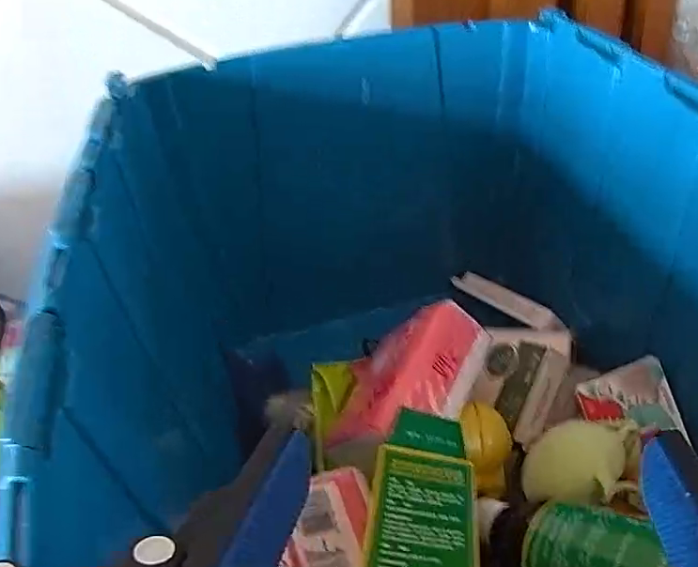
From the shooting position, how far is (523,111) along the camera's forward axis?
494 mm

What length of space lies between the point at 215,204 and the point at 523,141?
11.14 inches

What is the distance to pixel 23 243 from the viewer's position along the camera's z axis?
725 mm

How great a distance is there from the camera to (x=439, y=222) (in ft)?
1.790

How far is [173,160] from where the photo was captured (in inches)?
17.49

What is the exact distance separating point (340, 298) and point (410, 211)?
107 mm

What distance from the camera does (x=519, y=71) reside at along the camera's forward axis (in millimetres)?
475

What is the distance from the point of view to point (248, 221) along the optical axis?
0.501 meters

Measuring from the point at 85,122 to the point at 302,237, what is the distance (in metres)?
0.379

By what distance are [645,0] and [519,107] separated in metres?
0.405

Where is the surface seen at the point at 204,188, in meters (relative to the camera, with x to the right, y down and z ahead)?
(-0.123, -0.078, 0.472)

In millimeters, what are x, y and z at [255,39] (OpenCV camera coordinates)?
(-132, -314, 709)

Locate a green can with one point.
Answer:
(600, 557)

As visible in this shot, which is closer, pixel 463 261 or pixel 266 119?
pixel 266 119

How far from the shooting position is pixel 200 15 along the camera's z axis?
25.98 inches

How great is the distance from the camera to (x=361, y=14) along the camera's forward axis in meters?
0.737

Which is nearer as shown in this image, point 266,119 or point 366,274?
point 266,119
